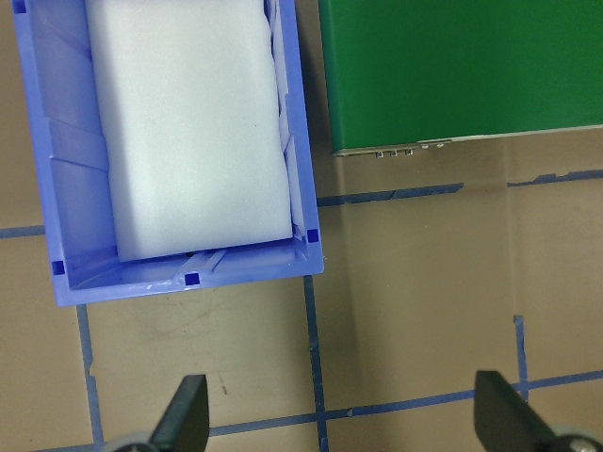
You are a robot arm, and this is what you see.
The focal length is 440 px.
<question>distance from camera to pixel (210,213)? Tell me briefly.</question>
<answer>Approximately 428 millimetres.</answer>
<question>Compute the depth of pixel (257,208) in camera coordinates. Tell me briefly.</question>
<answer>433 millimetres or so.</answer>
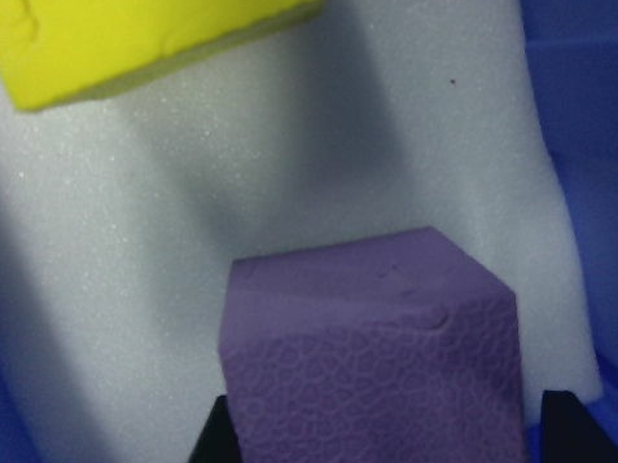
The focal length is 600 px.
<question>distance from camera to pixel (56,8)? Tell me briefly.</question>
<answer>Approximately 101 millimetres.</answer>
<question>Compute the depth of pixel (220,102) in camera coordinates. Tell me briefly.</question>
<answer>161 millimetres or so.</answer>
